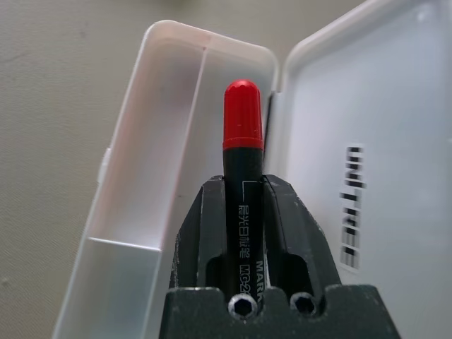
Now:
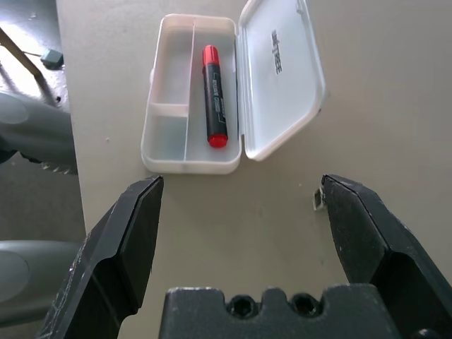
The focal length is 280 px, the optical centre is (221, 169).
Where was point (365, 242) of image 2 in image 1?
on the gripper
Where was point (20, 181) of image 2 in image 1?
out of view
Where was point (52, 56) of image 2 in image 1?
out of view
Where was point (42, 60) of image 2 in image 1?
out of view
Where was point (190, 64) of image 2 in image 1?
[183, 133]
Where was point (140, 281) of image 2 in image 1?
on the gripper
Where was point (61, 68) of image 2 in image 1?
out of view
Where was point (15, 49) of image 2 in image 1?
out of view
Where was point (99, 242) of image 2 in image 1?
on the gripper
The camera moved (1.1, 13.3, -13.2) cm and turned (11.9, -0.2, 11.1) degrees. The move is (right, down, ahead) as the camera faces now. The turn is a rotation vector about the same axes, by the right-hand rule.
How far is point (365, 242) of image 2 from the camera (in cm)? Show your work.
Match in image 1: it moves with the camera, so can't triangulate
Estimated depth ≈ 8.6 cm
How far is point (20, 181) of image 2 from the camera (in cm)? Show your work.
Match in image 1: out of view, so can't triangulate
Estimated depth ≈ 100.1 cm
